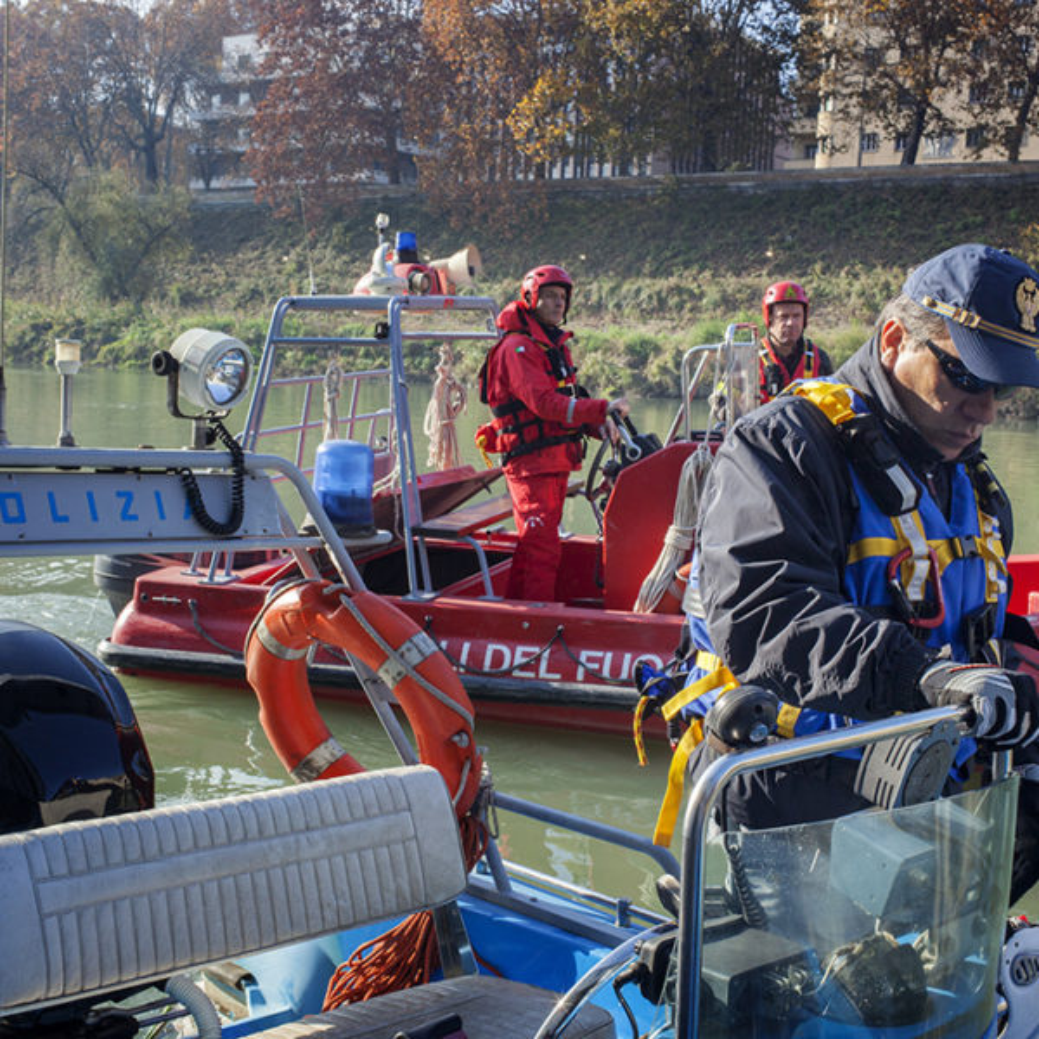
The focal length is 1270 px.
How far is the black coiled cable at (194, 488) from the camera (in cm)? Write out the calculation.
Edge pixels: (215, 418), (215, 537)
True size ≈ 23.7 cm
Size in the image = 537 - 418 = 119 px
Distance = focal length * true size / size in the image = 1270 * 23.7 / 119 = 252.9 cm
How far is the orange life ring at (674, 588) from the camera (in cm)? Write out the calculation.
Edge pixels: (689, 563), (656, 612)
True size ≈ 29.5 cm
Size in the image = sqrt((689 - 656)^2 + (612 - 563)^2) = 59 px
Distance = focal length * true size / size in the image = 1270 * 29.5 / 59 = 635.0 cm
